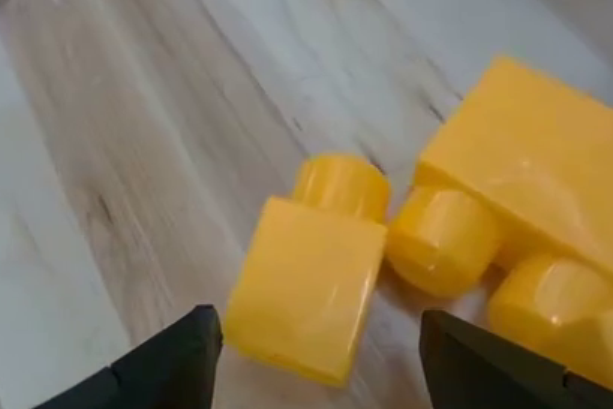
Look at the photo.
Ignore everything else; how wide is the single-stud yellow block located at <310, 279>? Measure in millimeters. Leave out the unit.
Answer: 30
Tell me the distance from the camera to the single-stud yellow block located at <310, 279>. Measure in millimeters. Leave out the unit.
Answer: 113
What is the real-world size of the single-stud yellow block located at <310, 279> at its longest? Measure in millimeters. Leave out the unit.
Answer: 57
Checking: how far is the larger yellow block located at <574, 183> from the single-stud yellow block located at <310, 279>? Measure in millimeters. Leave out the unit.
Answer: 66
